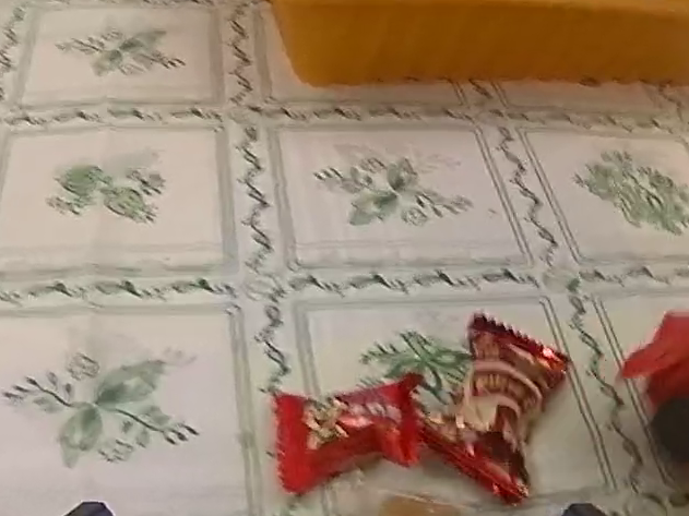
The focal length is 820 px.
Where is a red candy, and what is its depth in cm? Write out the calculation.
Pixel: (339, 433)
Endpoints: (276, 446), (420, 423)
Size in the image = sqrt((420 - 276)^2 + (446 - 423)^2) = 146 px
Physical size ≈ 3.7 cm
Depth = focal length * physical size / size in the image = 820 * 3.7 / 146 = 20.8 cm
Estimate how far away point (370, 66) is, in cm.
31.4
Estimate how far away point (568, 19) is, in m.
0.299
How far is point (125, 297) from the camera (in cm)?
24.3
